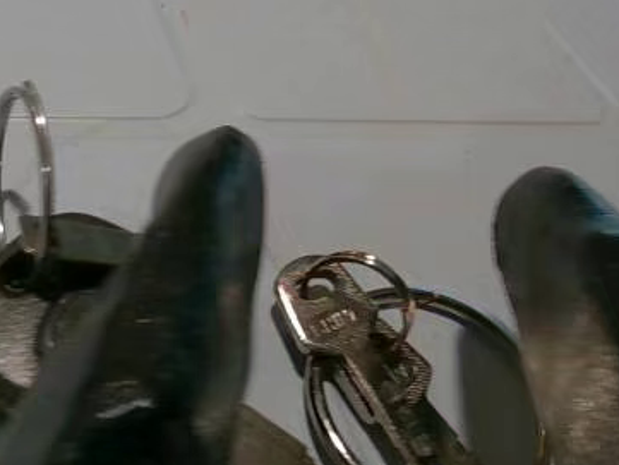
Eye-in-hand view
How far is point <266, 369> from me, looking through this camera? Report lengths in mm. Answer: 112
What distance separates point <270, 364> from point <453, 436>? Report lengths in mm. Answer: 30
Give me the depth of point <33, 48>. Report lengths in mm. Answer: 134
